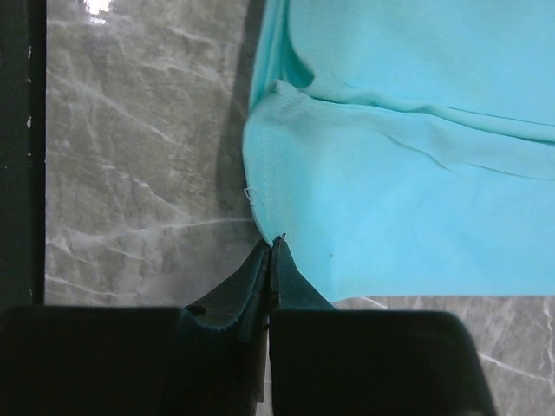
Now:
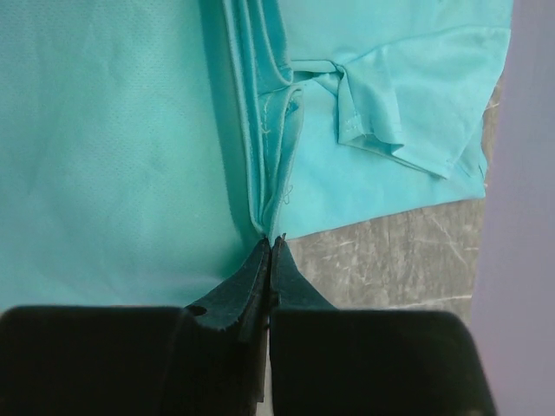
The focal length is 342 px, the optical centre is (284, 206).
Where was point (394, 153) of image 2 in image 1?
out of view
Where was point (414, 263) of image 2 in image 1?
out of view
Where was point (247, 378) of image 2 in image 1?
on the gripper
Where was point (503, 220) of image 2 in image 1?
out of view
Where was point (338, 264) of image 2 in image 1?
out of view
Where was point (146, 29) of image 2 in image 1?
out of view
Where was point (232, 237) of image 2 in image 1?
out of view
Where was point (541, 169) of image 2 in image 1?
out of view
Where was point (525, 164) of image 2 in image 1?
out of view
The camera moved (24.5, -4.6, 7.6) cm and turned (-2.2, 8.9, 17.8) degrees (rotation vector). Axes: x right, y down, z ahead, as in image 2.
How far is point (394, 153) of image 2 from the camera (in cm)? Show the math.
Same point in image 1: out of view, so can't triangulate
Depth by eye ≈ 28.8 cm
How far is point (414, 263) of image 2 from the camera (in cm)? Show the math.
Same point in image 1: out of view, so can't triangulate
Depth by eye ≈ 35.9 cm
